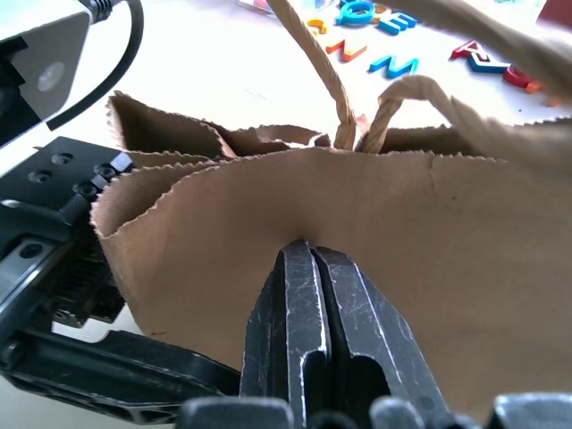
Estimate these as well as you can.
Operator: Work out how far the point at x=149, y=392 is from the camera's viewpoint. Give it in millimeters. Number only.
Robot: 89
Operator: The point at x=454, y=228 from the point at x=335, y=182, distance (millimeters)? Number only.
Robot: 35
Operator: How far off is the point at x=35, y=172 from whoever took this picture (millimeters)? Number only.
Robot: 112
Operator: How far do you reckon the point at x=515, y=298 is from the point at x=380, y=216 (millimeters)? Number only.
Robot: 51
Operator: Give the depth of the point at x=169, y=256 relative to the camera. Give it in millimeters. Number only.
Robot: 97
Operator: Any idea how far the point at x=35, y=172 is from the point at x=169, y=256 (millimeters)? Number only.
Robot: 57
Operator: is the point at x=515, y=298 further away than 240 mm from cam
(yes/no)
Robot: No
